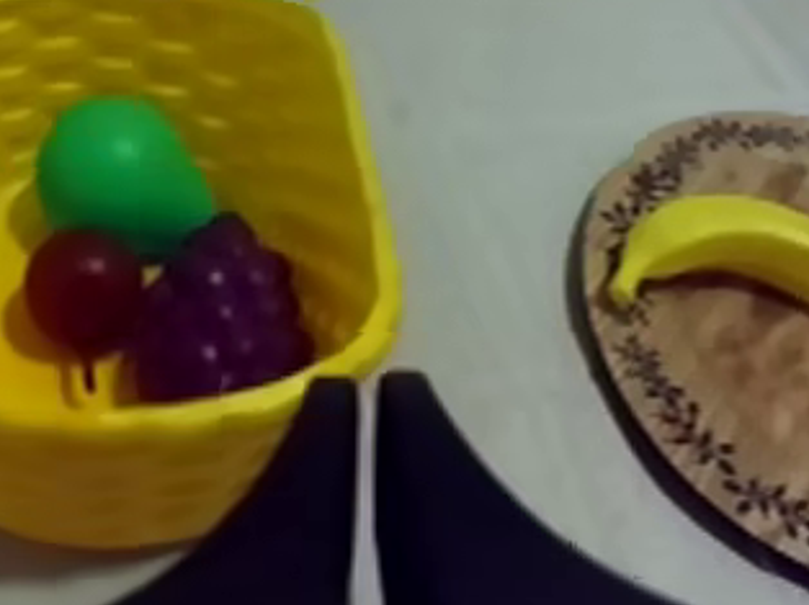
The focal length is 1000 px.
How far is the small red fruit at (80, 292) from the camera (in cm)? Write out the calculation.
True size ≈ 4.9 cm
Endpoints: (57, 352), (104, 235)
Size in pixels = √((104 - 57)² + (352 - 235)²) = 126 px
Depth = focal length · true size / size in pixels = 1000 · 4.9 / 126 = 38.9 cm
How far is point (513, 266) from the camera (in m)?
0.426
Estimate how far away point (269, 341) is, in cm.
34.9
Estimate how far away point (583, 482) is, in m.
0.347
